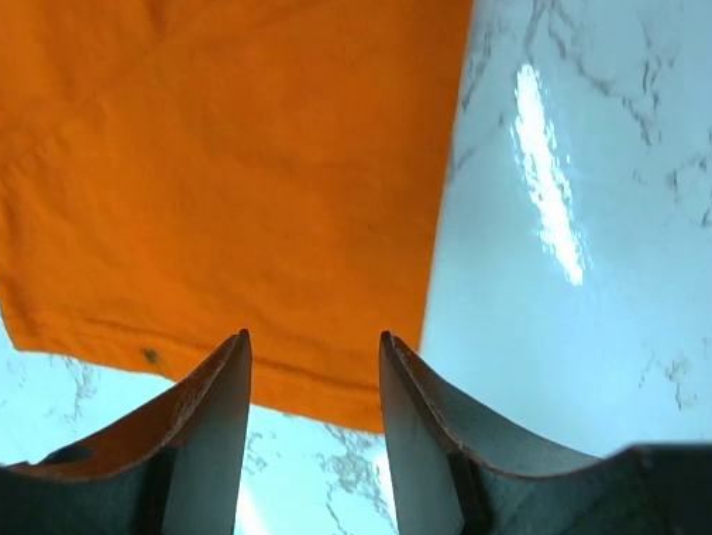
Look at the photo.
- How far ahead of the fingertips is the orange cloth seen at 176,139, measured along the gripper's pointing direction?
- Looks like 76mm.
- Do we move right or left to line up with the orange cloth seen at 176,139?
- Left.
